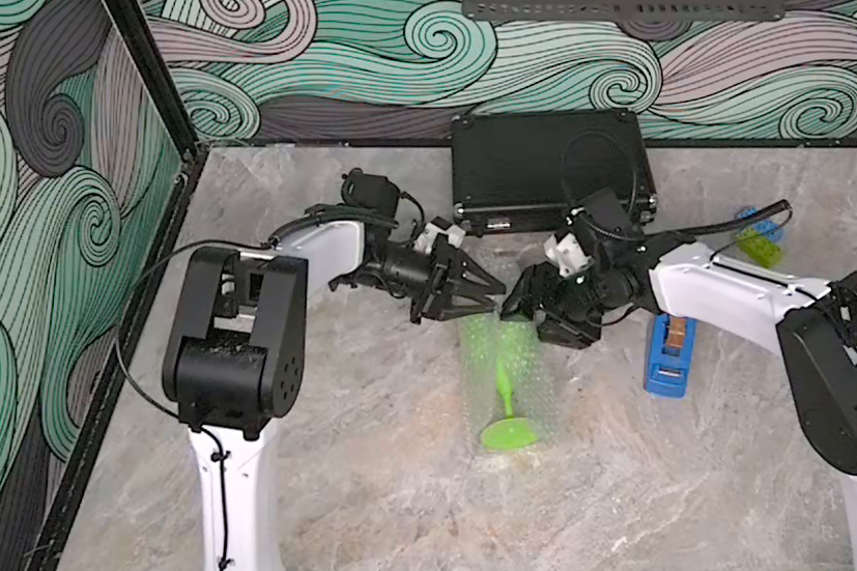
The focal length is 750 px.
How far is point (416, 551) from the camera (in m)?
0.836
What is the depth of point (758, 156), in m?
1.234
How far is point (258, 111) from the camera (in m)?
1.238
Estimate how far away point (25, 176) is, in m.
0.878
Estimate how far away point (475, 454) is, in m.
0.897
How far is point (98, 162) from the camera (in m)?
1.025
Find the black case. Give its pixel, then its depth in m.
(552, 187), 0.816 m
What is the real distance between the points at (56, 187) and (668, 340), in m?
0.790
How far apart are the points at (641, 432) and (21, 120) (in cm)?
81.9
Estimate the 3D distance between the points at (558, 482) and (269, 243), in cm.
45.9
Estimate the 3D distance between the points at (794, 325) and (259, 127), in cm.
97.4
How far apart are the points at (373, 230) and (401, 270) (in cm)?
8.5
